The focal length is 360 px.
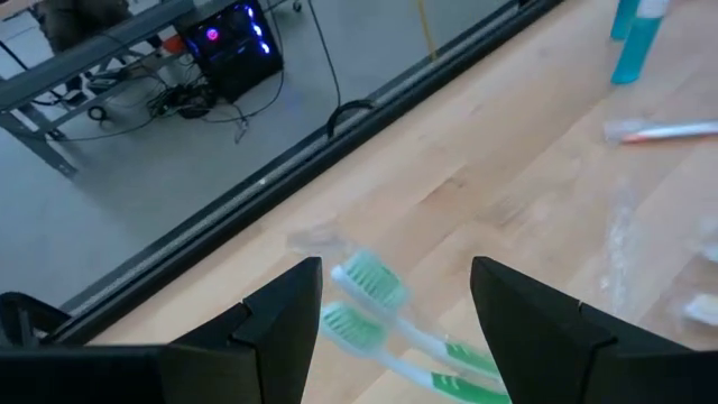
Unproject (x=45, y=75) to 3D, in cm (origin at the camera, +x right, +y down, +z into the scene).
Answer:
(-200.2, -82.1, 227.5)

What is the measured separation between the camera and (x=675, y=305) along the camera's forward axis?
0.811 ft

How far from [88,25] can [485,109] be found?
298.3cm

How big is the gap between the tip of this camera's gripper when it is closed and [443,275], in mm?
207

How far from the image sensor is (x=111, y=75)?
2741mm

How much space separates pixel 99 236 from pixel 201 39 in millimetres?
1277

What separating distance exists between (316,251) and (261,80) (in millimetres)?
2453

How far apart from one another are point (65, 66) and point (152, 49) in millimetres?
631

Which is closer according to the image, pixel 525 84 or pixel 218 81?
pixel 525 84

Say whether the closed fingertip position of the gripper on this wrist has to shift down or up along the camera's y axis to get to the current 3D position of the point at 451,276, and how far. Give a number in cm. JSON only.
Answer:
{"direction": "down", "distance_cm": 4.0}

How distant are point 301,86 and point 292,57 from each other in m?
0.43

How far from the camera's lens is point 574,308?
7.1cm

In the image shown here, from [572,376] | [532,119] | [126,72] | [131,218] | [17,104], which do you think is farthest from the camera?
[126,72]

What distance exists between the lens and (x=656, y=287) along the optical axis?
0.844 feet

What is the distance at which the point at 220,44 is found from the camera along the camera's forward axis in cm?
227.4

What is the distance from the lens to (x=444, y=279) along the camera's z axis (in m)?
0.30

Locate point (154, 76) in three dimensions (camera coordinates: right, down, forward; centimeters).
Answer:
(-167.4, -103.7, 290.3)

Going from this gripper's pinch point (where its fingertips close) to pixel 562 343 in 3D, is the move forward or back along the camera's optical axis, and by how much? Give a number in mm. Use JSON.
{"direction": "back", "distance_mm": 45}

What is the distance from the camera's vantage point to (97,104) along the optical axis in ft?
9.08

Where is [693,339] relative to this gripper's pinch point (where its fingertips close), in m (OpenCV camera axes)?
(0.205, 0.068, 0.123)

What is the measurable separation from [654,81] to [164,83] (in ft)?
10.29

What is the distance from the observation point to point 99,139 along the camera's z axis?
2.55 meters

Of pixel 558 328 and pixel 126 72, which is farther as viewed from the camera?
pixel 126 72

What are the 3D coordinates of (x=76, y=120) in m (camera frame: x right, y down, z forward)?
(-2.247, -0.669, 2.833)

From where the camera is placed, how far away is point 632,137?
34.2cm

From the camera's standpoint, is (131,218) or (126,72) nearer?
(131,218)

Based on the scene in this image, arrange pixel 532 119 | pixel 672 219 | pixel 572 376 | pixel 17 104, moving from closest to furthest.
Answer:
pixel 572 376 → pixel 672 219 → pixel 532 119 → pixel 17 104
